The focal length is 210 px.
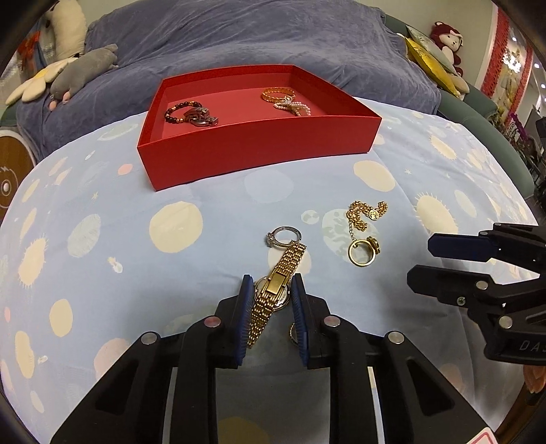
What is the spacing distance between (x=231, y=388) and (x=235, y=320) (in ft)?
0.176

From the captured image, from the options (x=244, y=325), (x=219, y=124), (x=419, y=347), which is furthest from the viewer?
(x=219, y=124)

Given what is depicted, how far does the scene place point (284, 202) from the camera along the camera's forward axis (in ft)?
0.557

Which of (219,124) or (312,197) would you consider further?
(219,124)

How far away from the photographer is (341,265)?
0.462ft

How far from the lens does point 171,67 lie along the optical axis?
531 millimetres

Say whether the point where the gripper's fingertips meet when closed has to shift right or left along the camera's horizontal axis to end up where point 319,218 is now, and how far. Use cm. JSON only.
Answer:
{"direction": "right", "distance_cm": 3.6}

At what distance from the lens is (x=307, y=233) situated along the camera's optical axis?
0.505 feet

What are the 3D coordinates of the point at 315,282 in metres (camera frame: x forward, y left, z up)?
(0.133, -0.027, -0.034)

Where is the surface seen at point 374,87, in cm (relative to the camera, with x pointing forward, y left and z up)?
(70.7, -44.7, 63.0)

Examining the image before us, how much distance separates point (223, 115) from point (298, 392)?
1.006 ft

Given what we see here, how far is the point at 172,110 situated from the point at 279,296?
304mm

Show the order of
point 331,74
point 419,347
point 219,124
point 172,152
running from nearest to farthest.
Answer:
point 419,347, point 172,152, point 219,124, point 331,74

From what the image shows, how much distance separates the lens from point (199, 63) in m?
0.545

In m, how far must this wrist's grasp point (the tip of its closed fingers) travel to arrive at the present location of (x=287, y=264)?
0.016

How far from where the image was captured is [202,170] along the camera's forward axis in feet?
0.562

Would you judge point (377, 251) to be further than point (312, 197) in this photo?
No

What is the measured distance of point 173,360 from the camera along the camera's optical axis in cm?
6.2

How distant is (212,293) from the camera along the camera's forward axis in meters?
0.124

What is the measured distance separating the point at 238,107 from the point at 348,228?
23.8 cm

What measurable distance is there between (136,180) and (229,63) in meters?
0.669

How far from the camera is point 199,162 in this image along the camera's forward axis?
0.163 metres

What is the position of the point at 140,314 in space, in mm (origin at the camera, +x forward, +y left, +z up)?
(109, 87, -55)

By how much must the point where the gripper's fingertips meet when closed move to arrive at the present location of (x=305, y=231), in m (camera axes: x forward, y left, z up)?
(0.025, -0.024, 0.034)

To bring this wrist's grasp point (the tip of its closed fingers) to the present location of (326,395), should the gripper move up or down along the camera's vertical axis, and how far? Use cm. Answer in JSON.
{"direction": "down", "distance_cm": 6.0}

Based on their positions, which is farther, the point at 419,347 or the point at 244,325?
the point at 419,347

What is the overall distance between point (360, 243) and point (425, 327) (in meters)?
0.085
